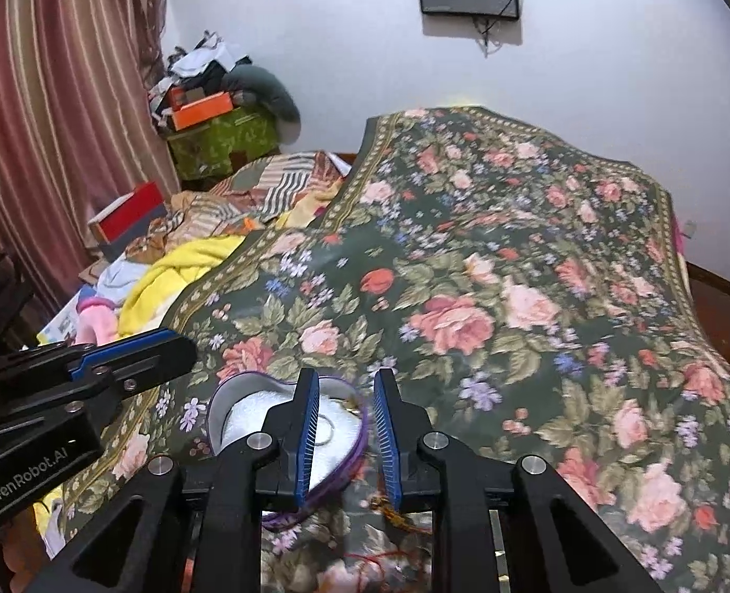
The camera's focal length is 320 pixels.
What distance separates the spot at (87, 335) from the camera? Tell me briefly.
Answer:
The distance from the camera to the spot at (87, 335) is 18.0 inches.
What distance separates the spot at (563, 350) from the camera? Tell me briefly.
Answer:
The distance from the camera to the spot at (563, 350) is 8.1 inches.
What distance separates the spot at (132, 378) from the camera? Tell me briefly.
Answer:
The distance from the camera to the spot at (132, 378) is 3.8 inches.
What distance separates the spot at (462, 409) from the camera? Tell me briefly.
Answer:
The distance from the camera to the spot at (462, 409) is 7.8 inches.
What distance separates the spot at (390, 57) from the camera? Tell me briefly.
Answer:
The distance from the camera to the spot at (390, 57) is 44.6 inches.
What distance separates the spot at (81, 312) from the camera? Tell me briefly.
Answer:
The distance from the camera to the spot at (81, 312) is 18.1 inches.
